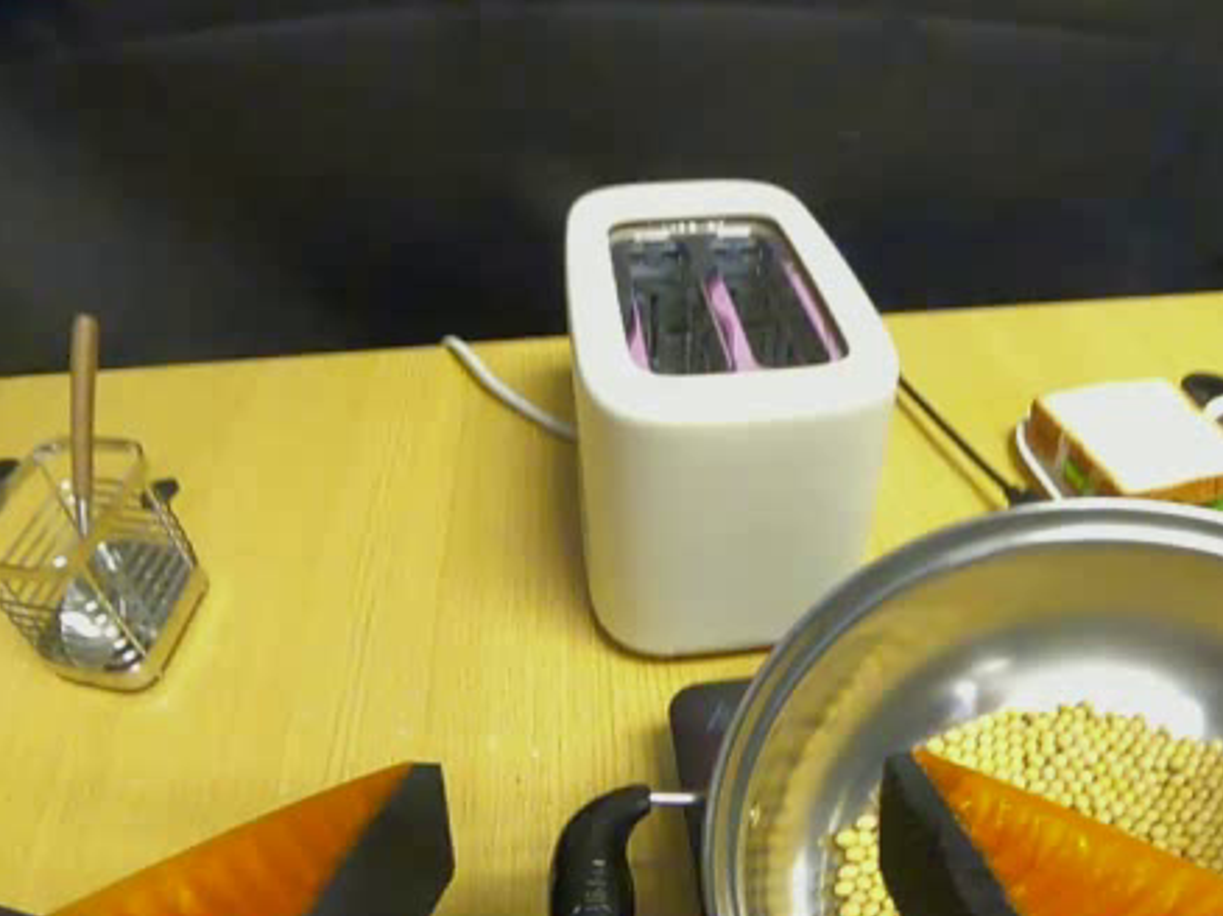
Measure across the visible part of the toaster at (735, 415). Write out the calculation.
Actual span ≈ 11.7 cm
Edge pixels: (572, 425), (896, 406)
Span in pixels = √((896 − 572)² + (425 − 406)²) = 325 px
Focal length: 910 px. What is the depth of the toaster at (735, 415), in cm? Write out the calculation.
Depth = focal length × actual span / span in pixels = 910 × 11.7 / 325 = 32.8 cm
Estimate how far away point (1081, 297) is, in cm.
87.0
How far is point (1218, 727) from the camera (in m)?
0.260
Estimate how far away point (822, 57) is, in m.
0.676
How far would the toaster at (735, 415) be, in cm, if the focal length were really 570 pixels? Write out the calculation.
Depth = focal length × actual span / span in pixels = 570 × 11.7 / 325 = 20.5 cm
